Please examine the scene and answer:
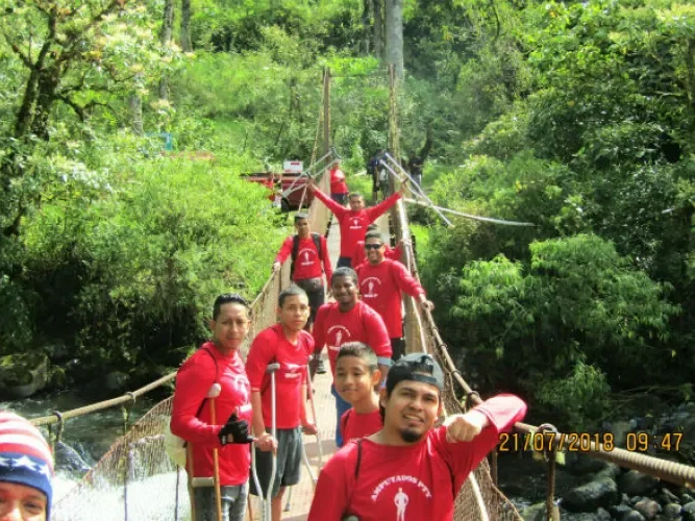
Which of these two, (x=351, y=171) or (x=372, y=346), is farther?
(x=351, y=171)

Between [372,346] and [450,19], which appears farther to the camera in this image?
[450,19]

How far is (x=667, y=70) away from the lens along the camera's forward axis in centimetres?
1122

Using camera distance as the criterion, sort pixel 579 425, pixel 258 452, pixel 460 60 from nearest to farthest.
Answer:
pixel 258 452 → pixel 579 425 → pixel 460 60

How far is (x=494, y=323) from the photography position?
34.0 ft

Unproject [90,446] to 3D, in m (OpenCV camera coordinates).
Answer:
(-2.72, 1.97, 9.37)

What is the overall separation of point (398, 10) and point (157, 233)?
37.9 feet

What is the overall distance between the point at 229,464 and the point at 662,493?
7065 millimetres

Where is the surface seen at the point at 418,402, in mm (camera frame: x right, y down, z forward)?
(167, 334, 2082)

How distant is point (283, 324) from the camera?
3.84 meters

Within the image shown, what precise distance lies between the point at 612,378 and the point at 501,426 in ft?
29.4

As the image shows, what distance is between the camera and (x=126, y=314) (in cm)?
1135

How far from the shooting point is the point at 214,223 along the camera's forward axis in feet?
35.3

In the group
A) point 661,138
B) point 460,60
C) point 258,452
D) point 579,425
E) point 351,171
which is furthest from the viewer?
point 460,60

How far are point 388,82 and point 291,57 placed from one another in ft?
12.9

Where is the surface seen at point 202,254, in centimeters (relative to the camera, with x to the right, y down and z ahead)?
(-171, -7, 1046)

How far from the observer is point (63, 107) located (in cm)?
1395

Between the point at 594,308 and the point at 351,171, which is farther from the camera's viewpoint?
the point at 351,171

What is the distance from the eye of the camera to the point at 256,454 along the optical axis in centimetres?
376

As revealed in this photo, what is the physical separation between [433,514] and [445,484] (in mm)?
75

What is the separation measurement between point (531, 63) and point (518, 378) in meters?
4.48

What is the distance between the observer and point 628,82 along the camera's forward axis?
11.3 metres

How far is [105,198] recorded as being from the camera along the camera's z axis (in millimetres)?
10464
